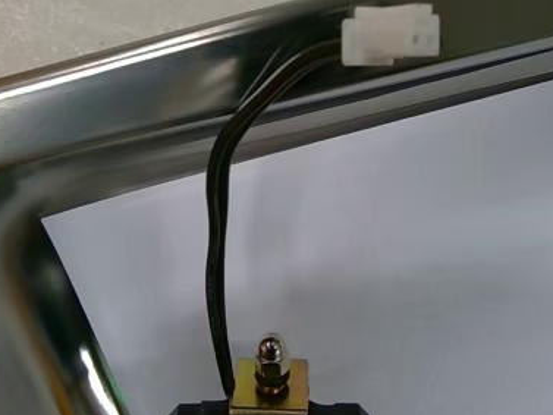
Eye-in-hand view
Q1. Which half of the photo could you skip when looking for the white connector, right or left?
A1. left

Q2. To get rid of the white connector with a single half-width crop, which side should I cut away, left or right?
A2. right

